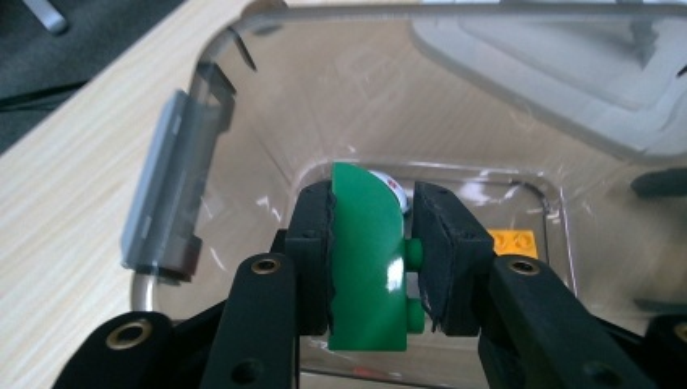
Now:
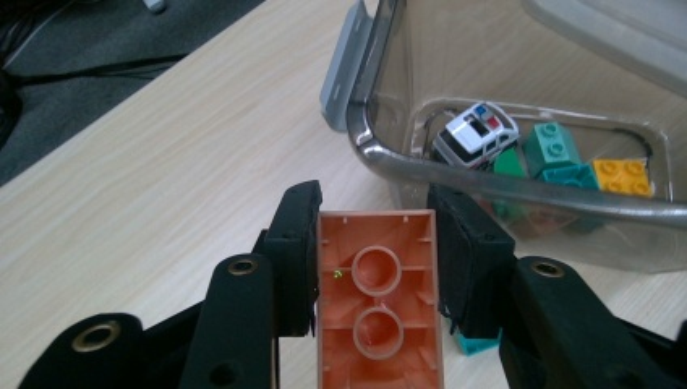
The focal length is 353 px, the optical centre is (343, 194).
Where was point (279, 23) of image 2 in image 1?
[145, 78]
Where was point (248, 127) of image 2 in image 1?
[111, 214]
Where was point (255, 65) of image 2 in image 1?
[118, 133]
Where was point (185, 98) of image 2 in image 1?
[35, 182]
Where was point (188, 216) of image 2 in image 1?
[40, 339]
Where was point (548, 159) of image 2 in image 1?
hidden
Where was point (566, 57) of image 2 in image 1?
[457, 99]
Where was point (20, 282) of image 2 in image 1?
out of view
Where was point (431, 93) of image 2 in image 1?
[315, 155]
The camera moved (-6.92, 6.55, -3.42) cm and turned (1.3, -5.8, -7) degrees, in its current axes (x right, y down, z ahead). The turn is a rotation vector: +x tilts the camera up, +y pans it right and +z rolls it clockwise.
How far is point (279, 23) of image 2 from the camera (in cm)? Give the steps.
Same point in image 1: (145, 78)
Lens distortion: small
With the camera's turn undone = (145, 78) rotated by (-1.3, 5.8, 7) degrees = (205, 72)
Shift in x = 205 − 279 = -74 px
Pixels from centre = 205 − 343 = -138 px
Depth = (focal length × move right − pixels from centre × move ahead) ÷ shift = (353 × (-6.92) − (-138) × (-3.42)) ÷ (-74) = (-2442.76 − 471.96) ÷ (-74) = -2914.72 ÷ (-74) = 39.4 cm
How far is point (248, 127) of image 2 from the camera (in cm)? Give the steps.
Same point in image 1: (111, 214)
Lens distortion: small
With the camera's turn undone = (111, 214) rotated by (-1.3, 5.8, 7) degrees = (158, 196)
Shift in x = 158 − 248 = -90 px
Pixels from centre = 158 − 343 = -185 px
Depth = (focal length × move right − pixels from centre × move ahead) ÷ shift = (353 × (-6.92) − (-185) × (-3.42)) ÷ (-90) = (-2442.76 − 632.7) ÷ (-90) = -3075.46 ÷ (-90) = 34.2 cm
